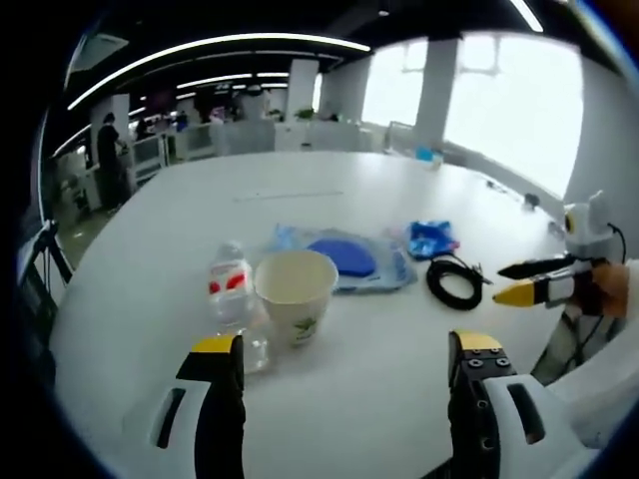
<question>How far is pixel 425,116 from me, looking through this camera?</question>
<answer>243.2 cm</answer>
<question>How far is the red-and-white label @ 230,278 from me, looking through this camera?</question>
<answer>19.3 cm</answer>
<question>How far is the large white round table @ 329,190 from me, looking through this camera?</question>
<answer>57.2 cm</answer>
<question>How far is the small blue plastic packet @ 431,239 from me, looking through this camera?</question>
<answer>38.8 cm</answer>
